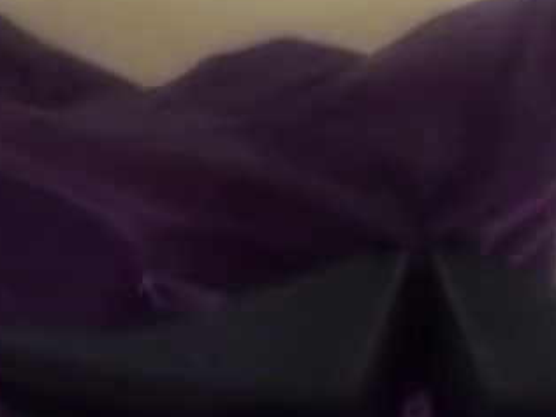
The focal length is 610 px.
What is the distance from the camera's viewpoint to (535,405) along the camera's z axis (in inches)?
1.46

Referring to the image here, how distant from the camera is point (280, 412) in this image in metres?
0.042

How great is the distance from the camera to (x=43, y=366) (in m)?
0.045

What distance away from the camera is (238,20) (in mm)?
373

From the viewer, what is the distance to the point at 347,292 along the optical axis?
0.073 m

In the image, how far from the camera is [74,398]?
45 mm

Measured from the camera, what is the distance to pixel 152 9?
416 mm

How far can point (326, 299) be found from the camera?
71 mm
